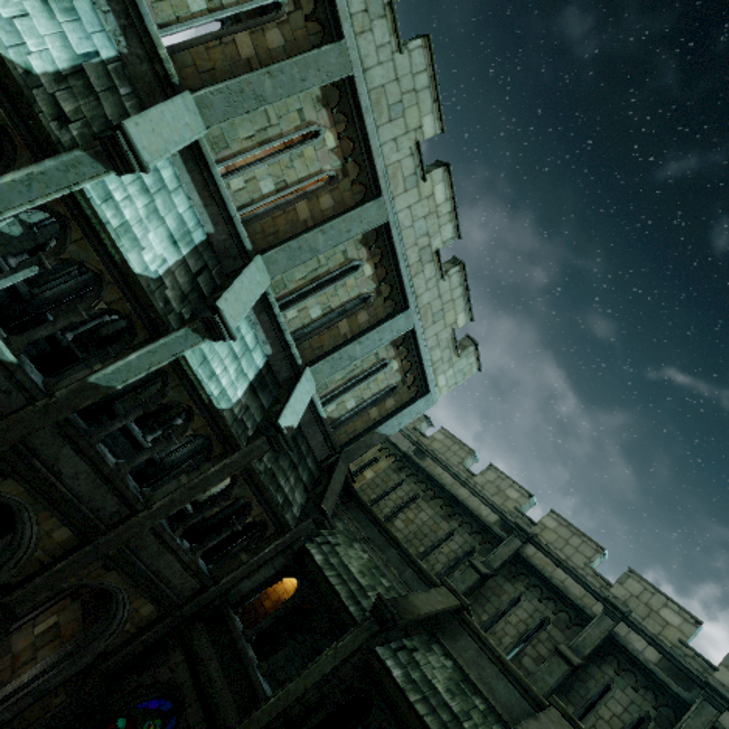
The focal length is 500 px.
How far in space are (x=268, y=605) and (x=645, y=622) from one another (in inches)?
465

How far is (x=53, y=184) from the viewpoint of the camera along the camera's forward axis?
25.1ft

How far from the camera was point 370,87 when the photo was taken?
36.0ft

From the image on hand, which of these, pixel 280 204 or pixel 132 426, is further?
pixel 132 426

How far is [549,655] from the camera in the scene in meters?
13.6

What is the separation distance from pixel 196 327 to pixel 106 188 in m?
2.67

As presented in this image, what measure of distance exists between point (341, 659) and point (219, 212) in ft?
32.1

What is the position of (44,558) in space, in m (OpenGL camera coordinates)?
(-6.38, -3.90, -10.05)

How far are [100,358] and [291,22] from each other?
24.1ft

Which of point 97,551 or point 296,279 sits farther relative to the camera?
point 296,279

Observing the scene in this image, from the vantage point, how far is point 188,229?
32.6ft

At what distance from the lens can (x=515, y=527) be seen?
53.9 feet

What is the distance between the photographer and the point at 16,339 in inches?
335

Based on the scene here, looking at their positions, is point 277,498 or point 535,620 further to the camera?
point 535,620

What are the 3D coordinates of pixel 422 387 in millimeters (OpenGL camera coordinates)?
(1857, -767, -15779)

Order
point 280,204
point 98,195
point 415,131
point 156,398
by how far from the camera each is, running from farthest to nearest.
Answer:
point 415,131, point 280,204, point 156,398, point 98,195

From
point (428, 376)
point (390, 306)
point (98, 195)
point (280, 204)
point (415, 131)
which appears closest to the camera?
point (98, 195)

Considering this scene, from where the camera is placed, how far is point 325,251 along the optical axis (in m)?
11.9

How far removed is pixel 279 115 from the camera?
1043cm

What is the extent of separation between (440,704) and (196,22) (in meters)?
13.8

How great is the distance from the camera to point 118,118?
852cm

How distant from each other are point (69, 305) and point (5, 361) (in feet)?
58.8

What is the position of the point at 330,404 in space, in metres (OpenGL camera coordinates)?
(-0.95, -1.17, -14.09)
